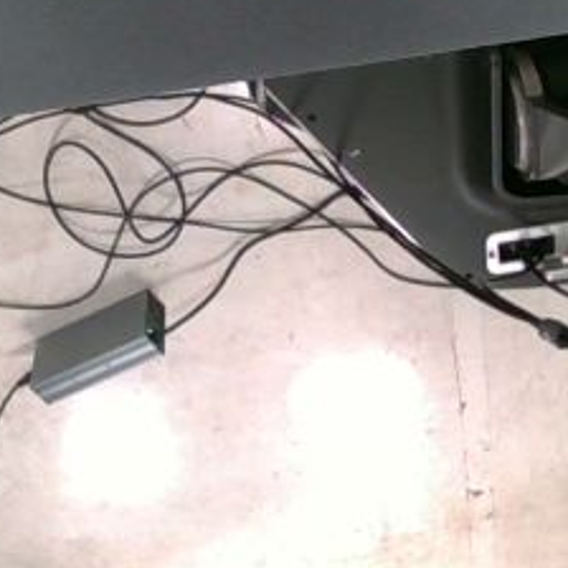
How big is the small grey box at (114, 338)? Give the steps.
True size ≈ 21.0 cm
Edges: (32, 375), (164, 317)
Size in pixels = √((164 - 32)² + (375 - 317)²) = 144 px
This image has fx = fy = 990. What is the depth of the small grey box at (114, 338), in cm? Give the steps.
Depth = focal length × true size / size in pixels = 990 × 21.0 / 144 = 144.4 cm
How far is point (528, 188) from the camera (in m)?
0.96
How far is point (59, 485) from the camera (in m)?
1.69
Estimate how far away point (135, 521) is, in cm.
175.9
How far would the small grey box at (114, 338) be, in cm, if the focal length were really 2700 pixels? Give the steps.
Depth = focal length × true size / size in pixels = 2700 × 21.0 / 144 = 393.8 cm
